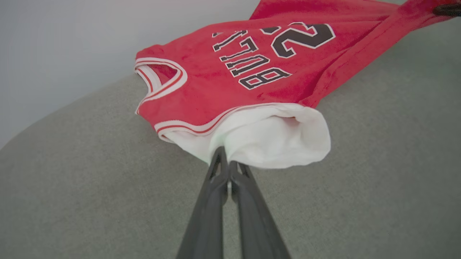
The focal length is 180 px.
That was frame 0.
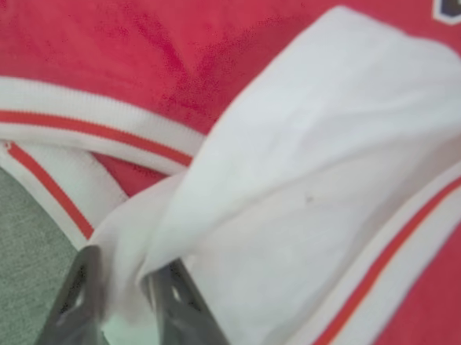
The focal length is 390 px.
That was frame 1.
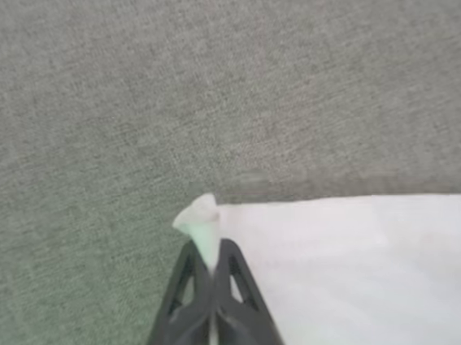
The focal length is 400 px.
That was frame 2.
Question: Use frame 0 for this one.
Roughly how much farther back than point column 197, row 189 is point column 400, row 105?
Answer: 3.4 cm

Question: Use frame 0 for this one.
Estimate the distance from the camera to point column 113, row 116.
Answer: 27.1 cm

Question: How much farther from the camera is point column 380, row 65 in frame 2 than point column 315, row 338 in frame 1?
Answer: 3.6 cm

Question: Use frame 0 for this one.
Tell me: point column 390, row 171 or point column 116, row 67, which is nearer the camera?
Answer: Point column 390, row 171

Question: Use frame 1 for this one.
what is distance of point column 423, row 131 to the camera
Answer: 13.2 cm

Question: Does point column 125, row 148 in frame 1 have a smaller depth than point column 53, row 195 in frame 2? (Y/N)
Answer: Y

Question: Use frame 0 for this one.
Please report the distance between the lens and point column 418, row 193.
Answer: 19.9 cm

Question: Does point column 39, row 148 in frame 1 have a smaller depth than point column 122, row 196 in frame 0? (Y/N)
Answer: Y

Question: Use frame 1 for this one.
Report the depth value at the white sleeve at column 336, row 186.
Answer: 12.4 cm

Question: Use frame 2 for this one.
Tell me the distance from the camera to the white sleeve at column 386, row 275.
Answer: 13.2 cm

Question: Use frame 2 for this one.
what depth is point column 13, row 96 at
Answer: 13.9 cm

